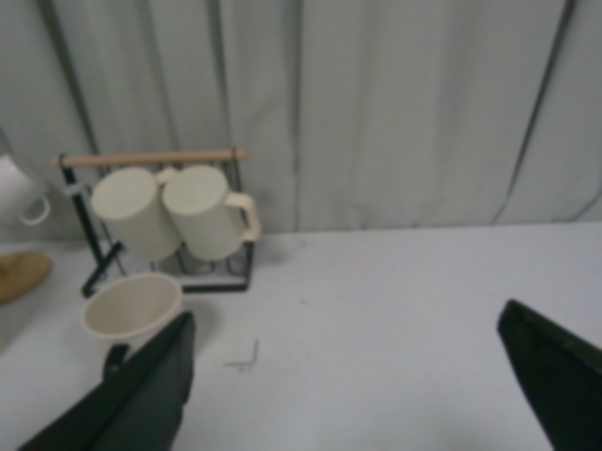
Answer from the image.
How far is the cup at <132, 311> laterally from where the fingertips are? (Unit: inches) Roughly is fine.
Estimate: 8 inches left.
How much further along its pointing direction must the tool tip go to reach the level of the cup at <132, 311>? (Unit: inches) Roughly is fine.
Close to 9 inches.
